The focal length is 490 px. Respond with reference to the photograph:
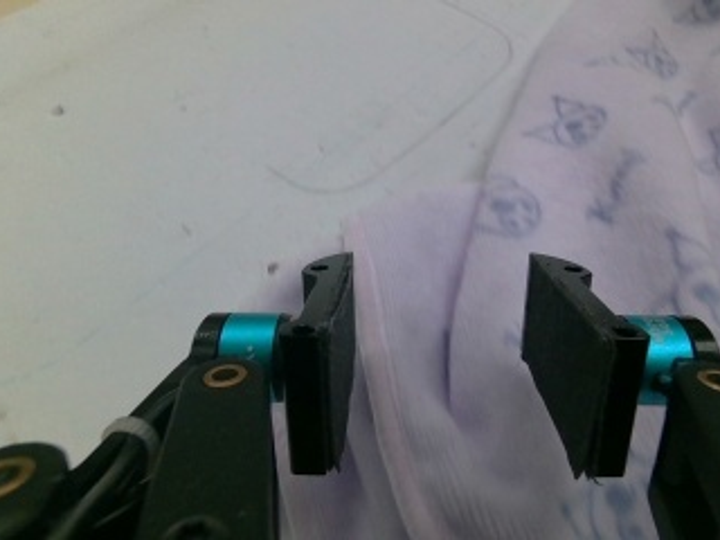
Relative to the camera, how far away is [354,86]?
23.3 centimetres

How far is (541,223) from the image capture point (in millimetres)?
178

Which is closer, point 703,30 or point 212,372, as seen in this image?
point 212,372

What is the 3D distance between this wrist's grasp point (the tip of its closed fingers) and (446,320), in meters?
0.056

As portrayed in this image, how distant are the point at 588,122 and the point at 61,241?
0.719 feet

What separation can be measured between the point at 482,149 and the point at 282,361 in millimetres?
157

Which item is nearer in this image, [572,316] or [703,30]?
[572,316]

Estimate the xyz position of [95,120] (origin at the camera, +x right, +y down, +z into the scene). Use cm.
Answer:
(-12.0, -6.8, 23.0)

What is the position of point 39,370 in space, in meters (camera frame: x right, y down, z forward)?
(-0.105, 0.033, 0.167)

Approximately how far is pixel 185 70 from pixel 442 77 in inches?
4.95

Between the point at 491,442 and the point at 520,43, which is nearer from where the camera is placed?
the point at 491,442

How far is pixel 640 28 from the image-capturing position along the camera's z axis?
23.9 cm

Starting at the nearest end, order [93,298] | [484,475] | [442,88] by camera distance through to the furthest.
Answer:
[484,475]
[93,298]
[442,88]

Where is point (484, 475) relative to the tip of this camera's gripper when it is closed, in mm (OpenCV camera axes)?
(14, 45, 10)

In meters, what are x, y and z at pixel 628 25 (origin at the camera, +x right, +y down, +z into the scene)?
(0.138, -0.126, 0.240)

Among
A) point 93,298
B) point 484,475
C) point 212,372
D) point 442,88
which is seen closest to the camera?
point 212,372

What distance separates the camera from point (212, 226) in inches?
7.61

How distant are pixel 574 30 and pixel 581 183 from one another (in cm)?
10.5

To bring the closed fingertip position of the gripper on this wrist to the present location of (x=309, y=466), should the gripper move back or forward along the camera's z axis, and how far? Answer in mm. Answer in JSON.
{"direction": "back", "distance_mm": 31}

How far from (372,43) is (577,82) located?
103mm

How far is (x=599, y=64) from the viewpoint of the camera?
8.87 inches

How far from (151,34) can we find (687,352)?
284 millimetres

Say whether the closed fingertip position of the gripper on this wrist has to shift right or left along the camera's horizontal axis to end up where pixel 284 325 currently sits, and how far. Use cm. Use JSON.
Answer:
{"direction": "left", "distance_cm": 3.0}

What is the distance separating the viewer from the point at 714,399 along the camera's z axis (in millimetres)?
62

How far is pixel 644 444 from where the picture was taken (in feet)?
0.418

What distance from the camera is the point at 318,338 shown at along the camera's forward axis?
0.252ft

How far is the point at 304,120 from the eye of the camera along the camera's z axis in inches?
8.73
